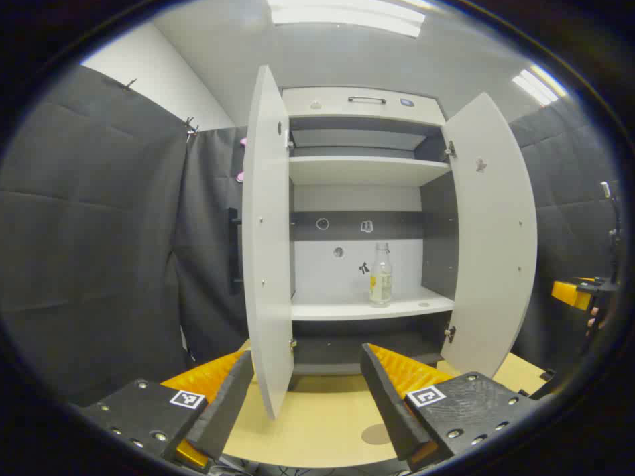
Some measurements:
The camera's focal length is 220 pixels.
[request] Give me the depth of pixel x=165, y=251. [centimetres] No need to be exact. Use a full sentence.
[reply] The distance between the lens and pixel x=165, y=251 is 84 cm.
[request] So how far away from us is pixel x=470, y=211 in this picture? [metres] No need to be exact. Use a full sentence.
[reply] Pixel x=470, y=211 lies at roughly 0.45 m from the camera.
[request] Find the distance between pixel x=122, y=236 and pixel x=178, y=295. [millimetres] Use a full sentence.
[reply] Measured point to point, pixel x=122, y=236 and pixel x=178, y=295 are 439 mm apart.
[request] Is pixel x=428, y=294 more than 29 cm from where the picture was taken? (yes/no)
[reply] yes
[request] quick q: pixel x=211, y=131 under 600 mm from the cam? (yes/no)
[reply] no
